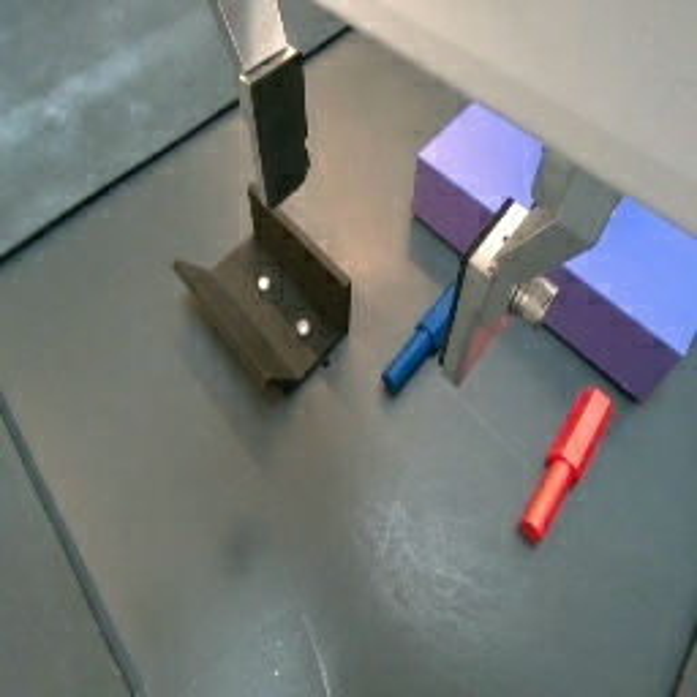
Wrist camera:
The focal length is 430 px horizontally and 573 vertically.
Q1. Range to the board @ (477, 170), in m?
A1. About 0.366 m.

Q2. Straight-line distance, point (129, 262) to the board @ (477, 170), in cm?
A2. About 32.0 cm.

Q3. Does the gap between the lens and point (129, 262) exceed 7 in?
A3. Yes.

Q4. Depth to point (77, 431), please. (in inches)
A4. About 12.5 in.

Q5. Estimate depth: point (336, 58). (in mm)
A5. About 542 mm.

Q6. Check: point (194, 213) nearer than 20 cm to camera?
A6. No.

